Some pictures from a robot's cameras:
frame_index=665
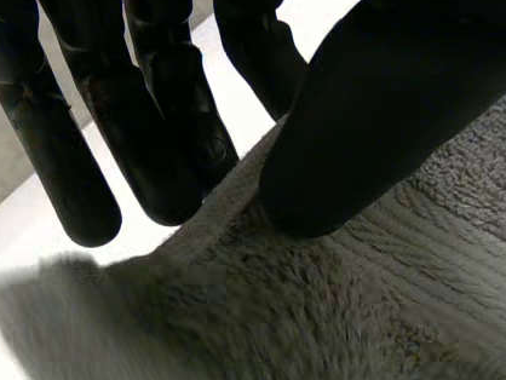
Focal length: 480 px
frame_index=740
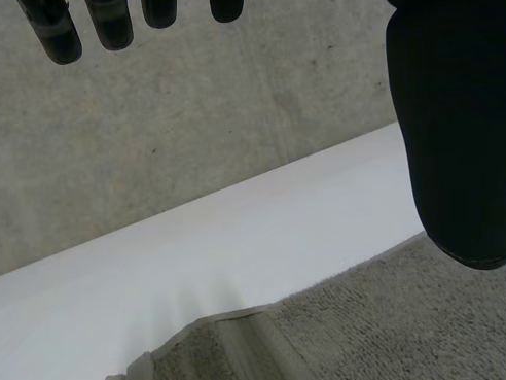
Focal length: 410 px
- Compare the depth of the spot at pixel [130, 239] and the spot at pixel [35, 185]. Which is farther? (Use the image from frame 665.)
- The spot at pixel [35, 185]
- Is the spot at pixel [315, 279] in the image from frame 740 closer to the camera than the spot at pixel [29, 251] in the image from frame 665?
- Yes
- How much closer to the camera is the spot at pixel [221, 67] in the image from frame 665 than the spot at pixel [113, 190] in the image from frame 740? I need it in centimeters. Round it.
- 11 cm
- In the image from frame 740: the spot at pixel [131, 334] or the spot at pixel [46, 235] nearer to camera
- The spot at pixel [131, 334]
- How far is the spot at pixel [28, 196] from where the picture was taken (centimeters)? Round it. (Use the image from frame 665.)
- 59 cm
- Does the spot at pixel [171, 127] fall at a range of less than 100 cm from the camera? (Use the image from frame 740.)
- Yes
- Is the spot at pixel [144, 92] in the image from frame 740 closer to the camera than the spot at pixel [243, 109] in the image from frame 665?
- No
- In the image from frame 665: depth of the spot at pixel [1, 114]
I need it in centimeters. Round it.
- 61 cm
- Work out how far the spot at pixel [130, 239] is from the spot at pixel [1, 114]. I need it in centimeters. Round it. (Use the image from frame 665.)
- 35 cm
